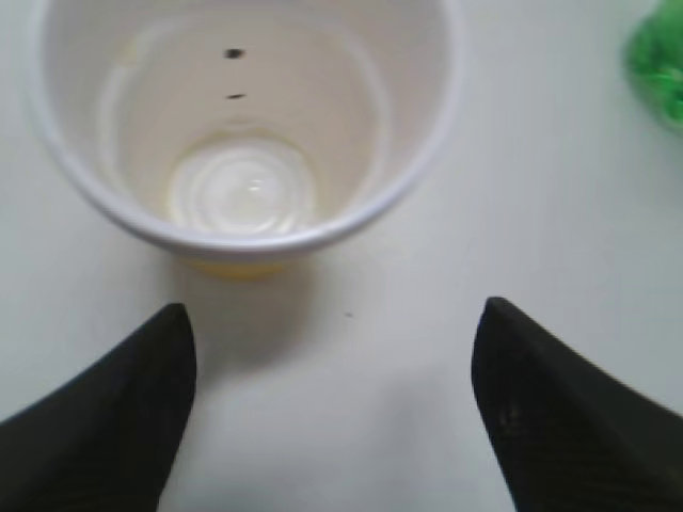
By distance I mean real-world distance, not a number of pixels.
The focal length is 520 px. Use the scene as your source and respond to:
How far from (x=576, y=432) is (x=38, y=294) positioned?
138 mm

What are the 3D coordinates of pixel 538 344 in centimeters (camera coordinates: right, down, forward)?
(3.6, 2.0, 9.8)

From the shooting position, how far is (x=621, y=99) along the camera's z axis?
0.192 metres

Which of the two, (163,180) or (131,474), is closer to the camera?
(131,474)

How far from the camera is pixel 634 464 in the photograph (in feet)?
0.211

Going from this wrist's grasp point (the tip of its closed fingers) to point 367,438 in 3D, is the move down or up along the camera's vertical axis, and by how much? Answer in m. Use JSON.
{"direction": "down", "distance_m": 0.033}

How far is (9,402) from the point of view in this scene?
13.9cm

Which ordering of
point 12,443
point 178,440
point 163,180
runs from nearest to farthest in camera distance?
point 12,443, point 178,440, point 163,180

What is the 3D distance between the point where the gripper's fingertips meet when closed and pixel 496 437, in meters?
0.039

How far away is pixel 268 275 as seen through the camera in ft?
0.517

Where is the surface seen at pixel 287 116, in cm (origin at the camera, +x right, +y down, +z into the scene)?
(-1.6, -3.5, 15.3)

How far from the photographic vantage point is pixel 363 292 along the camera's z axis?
16.1 centimetres

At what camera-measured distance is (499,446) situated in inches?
4.31

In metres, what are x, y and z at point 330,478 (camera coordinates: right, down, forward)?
(-0.004, 0.068, 0.148)

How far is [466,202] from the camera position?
17.3 cm

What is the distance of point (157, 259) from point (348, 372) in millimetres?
65

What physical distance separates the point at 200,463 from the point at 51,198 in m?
0.086

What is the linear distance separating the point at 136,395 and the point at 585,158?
0.162 m

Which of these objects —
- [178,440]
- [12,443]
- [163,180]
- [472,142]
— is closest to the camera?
[12,443]

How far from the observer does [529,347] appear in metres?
0.097

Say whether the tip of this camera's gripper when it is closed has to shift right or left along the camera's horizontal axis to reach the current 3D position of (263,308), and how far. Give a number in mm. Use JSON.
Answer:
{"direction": "left", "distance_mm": 23}

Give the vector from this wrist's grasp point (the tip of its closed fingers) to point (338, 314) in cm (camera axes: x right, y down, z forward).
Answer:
(0.0, -0.2, 3.7)

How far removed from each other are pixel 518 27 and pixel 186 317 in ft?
0.514

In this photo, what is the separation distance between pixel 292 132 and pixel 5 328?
96 mm

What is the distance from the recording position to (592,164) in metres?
0.184

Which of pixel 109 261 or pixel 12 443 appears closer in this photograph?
pixel 12 443
